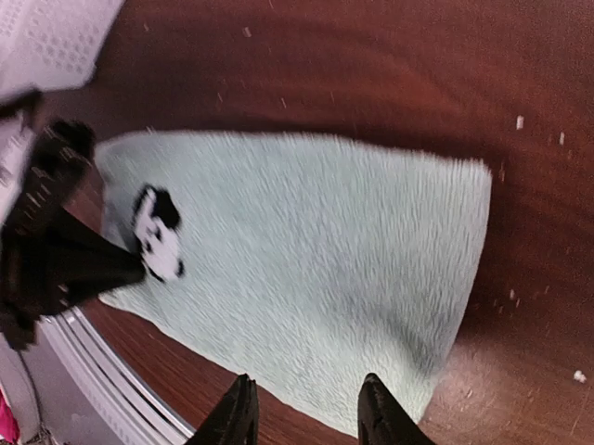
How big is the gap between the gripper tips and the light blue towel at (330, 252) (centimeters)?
7.1
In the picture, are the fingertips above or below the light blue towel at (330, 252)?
below
